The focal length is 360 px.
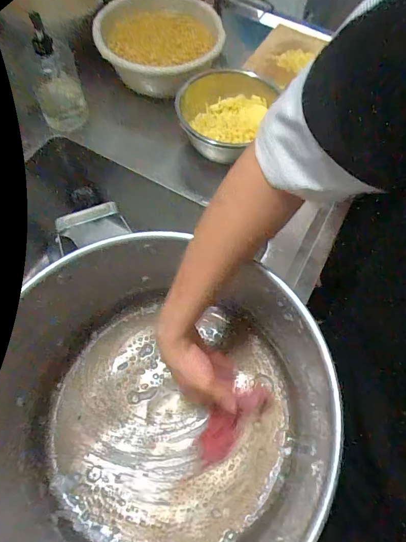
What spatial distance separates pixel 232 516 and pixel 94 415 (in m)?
0.226

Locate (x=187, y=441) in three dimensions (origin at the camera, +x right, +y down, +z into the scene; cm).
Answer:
(-2.2, 23.4, 49.6)

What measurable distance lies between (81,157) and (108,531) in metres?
0.669

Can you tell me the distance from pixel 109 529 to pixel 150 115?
0.740 meters

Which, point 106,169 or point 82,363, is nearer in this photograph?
point 82,363

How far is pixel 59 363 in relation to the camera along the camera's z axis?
54.2cm

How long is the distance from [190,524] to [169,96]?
2.501 ft

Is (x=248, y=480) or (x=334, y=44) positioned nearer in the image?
(x=334, y=44)

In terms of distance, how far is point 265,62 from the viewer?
0.817 m

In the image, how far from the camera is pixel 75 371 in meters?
0.543

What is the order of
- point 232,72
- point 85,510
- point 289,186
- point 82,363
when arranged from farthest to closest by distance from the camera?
point 232,72 → point 82,363 → point 85,510 → point 289,186

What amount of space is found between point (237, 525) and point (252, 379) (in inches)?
6.97

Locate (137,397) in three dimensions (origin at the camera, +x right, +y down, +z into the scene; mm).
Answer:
(-96, 186, 530)

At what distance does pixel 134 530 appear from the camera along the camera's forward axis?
1.475ft

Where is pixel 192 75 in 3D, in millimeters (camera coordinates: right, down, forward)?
(-21, -392, 710)

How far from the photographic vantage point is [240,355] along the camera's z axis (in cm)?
54.1

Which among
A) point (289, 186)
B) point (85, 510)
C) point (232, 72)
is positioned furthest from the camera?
point (232, 72)

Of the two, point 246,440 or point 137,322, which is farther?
point 137,322

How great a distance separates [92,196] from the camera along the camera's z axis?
85.9cm

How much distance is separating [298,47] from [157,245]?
0.703 metres

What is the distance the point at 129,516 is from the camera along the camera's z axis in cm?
45.8

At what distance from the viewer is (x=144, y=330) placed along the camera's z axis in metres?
0.570

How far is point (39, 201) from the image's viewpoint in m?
0.857
